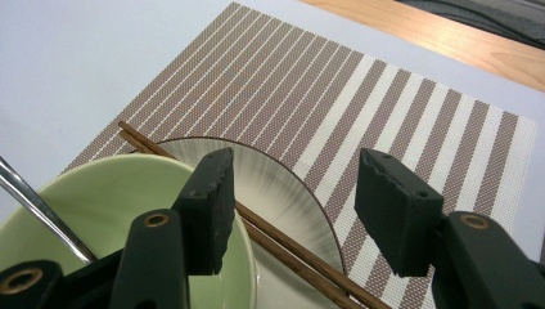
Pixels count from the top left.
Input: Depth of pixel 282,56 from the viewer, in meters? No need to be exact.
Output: About 0.26m.
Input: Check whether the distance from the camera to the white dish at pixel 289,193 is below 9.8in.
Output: Yes.
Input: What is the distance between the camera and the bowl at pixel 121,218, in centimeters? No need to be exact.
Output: About 16cm.
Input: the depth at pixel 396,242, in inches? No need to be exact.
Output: About 3in.
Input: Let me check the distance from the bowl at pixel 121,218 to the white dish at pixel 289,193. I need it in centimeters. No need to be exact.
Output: About 10cm.
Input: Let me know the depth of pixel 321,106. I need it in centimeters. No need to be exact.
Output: About 24cm.
